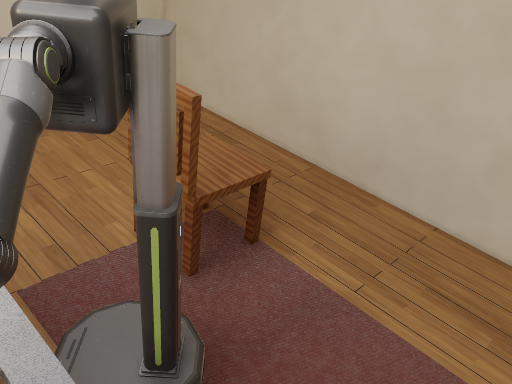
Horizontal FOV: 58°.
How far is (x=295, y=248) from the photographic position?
2.670 m

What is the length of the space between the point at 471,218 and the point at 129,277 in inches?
80.33

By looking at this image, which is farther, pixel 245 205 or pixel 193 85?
pixel 193 85

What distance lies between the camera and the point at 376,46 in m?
2.964

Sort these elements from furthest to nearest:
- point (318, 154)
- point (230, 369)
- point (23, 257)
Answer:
point (318, 154) → point (23, 257) → point (230, 369)

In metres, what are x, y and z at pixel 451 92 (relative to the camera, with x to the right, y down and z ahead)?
(1.140, -0.580, 2.717)

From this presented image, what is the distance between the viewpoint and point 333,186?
3353 millimetres

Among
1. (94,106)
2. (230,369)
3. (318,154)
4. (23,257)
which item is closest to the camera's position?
(94,106)

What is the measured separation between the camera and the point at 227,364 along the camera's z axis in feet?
6.316

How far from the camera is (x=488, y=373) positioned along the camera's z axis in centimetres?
205.7

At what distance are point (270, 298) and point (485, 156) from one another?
150.4 centimetres

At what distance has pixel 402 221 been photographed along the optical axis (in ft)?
10.029

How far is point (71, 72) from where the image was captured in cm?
92.1

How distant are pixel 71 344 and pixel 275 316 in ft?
3.054

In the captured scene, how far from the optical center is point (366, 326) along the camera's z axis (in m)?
2.202

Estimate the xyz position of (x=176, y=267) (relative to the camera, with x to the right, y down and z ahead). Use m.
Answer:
(-0.227, 0.216, 1.330)

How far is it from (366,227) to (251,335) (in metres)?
1.204

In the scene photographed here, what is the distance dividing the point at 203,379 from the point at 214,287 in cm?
61.7

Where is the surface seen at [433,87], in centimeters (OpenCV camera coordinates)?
(106.0, -62.4, 278.3)

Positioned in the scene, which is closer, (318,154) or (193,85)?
(318,154)

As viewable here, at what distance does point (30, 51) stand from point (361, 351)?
1.804 meters

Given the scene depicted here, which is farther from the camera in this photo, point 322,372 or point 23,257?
point 23,257

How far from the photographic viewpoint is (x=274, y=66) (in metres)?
3.612
